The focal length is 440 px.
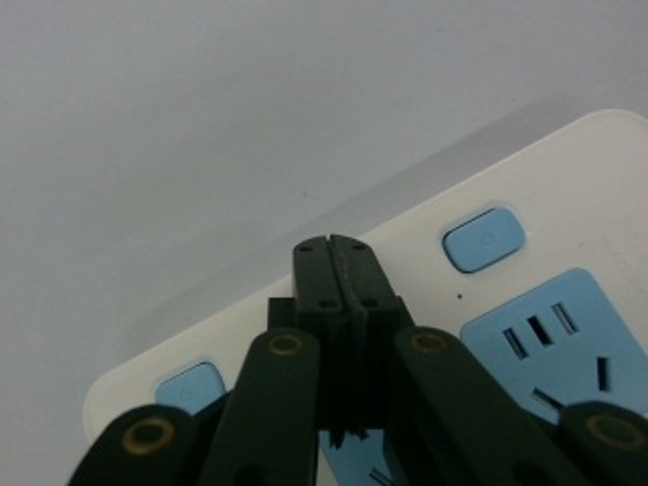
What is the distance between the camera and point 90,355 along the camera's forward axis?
146mm

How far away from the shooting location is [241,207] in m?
0.150

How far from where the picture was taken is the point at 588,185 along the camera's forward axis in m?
0.113

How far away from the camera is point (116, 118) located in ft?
0.525

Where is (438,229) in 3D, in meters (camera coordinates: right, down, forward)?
(0.029, -0.003, 0.114)

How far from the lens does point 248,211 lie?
150mm

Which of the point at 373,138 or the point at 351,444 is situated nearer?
the point at 351,444

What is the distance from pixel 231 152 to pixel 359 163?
0.147 feet

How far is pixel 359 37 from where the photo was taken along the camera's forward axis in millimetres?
157

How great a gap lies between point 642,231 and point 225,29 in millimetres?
147

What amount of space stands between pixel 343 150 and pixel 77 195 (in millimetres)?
99

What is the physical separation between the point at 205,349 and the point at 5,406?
0.299 feet

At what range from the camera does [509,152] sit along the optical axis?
5.73 inches

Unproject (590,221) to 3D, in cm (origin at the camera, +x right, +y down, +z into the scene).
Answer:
(6.5, -0.5, 11.2)

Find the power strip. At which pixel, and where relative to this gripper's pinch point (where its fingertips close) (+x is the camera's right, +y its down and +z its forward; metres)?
(572, 191), offset (0.060, -0.020, -0.001)

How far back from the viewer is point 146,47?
0.537 ft

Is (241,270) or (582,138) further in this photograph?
(241,270)
